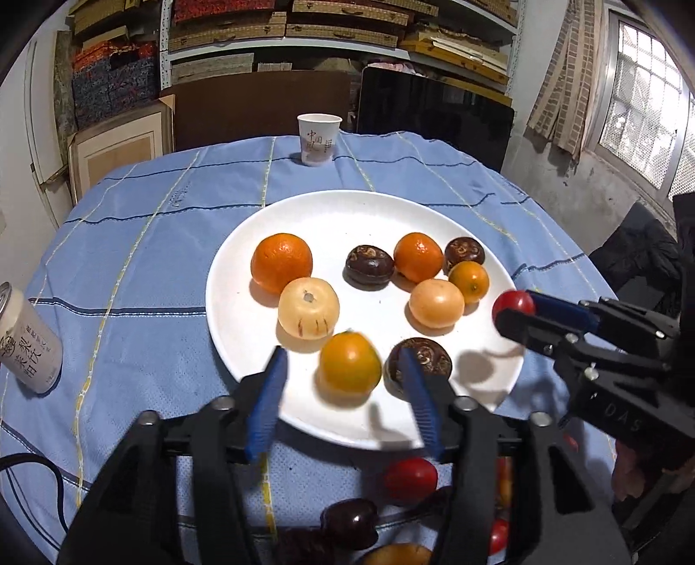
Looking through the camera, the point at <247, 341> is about 17 cm away.
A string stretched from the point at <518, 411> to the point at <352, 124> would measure 133 cm.
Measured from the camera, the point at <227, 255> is 20 cm away.
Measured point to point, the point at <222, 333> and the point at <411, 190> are 35 cm apart.
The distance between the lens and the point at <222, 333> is 15 cm.
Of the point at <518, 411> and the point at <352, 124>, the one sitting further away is the point at <352, 124>.
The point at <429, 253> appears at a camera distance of 21 cm.
